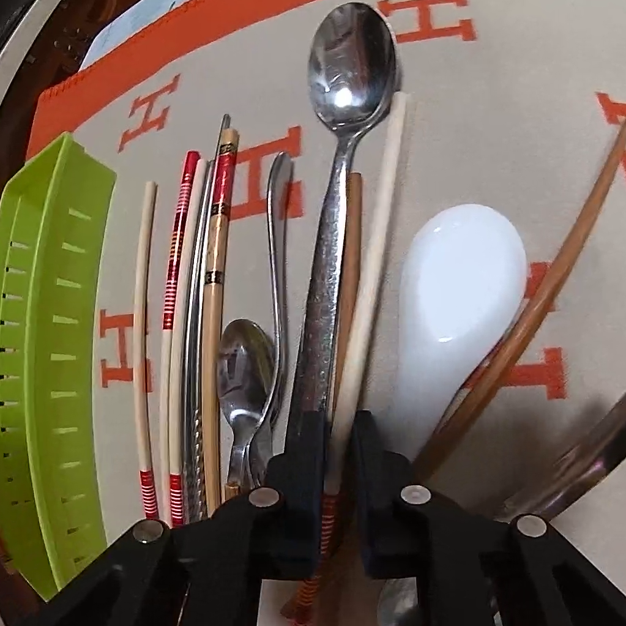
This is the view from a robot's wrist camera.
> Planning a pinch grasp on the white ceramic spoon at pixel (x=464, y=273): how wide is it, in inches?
About 1.2 inches.
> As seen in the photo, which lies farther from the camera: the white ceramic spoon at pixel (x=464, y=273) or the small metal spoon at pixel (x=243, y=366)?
The small metal spoon.
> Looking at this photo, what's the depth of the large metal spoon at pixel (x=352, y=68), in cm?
About 12.2 centimetres.
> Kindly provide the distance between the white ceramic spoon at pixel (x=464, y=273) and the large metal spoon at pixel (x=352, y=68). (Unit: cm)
About 9.4 centimetres.
